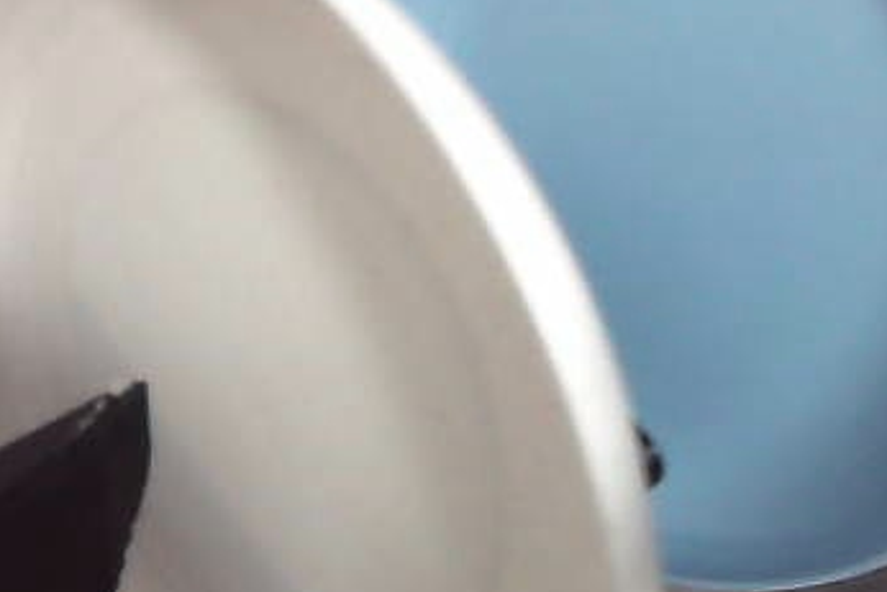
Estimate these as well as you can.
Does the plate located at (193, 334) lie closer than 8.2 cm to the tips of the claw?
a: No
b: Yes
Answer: a
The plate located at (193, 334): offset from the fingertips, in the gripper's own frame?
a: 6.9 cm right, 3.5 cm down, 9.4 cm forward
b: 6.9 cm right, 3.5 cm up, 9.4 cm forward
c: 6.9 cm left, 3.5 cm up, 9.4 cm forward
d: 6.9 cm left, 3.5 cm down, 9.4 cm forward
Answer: d
